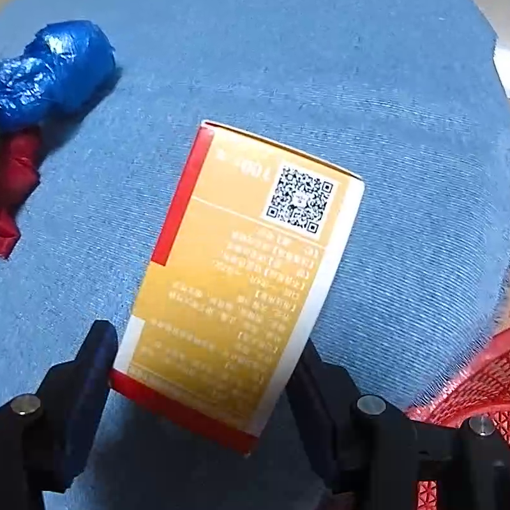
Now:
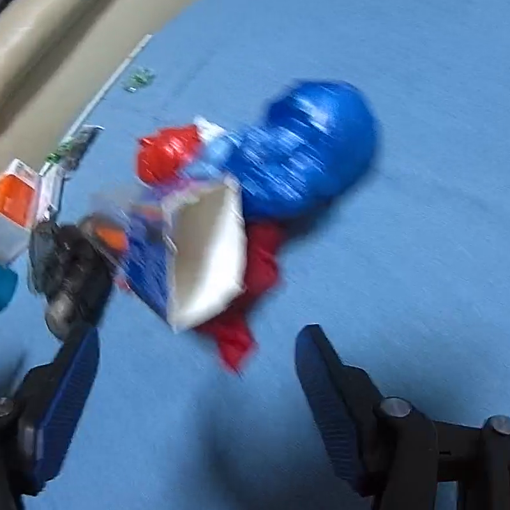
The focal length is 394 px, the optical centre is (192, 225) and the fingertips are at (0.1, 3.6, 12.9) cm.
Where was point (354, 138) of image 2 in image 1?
[86, 57]
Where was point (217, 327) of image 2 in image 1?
out of view
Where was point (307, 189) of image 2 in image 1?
[44, 96]
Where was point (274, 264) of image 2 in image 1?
[33, 169]
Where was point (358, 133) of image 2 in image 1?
[90, 53]
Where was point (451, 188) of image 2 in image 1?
[174, 84]
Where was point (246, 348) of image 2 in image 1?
[11, 237]
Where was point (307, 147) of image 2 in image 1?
[44, 66]
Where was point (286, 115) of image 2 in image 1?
[35, 50]
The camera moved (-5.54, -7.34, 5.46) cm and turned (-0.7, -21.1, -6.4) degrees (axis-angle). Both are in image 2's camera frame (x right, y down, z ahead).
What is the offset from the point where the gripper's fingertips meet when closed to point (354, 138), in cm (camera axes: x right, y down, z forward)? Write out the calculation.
Match in image 1: (86, 57)
Lens distortion: too large to triangulate
Estimated depth ≈ 19.8 cm
Right of the camera ≈ 8.8 cm
Down from the camera ≈ -4.7 cm
From the fingertips = (right, down, depth) - fingertips = (8.8, -4.7, 19.8) - (0.1, 3.6, 12.9) = (8.7, -8.3, 6.9) cm
Would the fingertips close on that exact spot? no
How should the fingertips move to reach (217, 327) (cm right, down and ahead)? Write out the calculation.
Match in image 1: out of view, so can't triangulate
Estimated depth ≈ 21.9 cm
Right of the camera = (x - centre x) * depth / focal length = (217 - 192) * 21.9 / 394 = 1.4 cm
Down from the camera = (y - centre y) * depth / focal length = (327 - 225) * 21.9 / 394 = 5.7 cm
From the fingertips = (right, down, depth) - fingertips = (1.4, 5.7, 21.9) - (0.1, 3.6, 12.9) = (1.3, 2.1, 9.0) cm
Would the fingertips close on that exact spot? no
